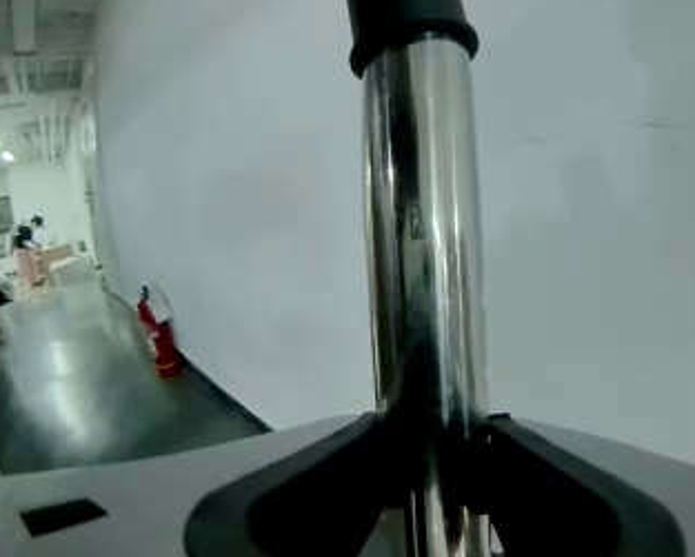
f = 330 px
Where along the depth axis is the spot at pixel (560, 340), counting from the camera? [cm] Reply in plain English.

In camera coordinates, the spot at pixel (560, 340) has a depth of 38 centimetres.

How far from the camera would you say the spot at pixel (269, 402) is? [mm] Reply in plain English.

Seen from the camera, the spot at pixel (269, 402) lies at a depth of 1110 millimetres.

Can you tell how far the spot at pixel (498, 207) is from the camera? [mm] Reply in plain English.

The spot at pixel (498, 207) has a depth from the camera of 393 millimetres.

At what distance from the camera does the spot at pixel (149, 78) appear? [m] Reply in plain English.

In this image, the depth of the spot at pixel (149, 78) is roughly 1.17 metres.

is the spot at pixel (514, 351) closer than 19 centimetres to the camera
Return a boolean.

false

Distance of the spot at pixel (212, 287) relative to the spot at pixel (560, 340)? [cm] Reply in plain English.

From the spot at pixel (560, 340) to the spot at pixel (212, 287) it is 105 centimetres.

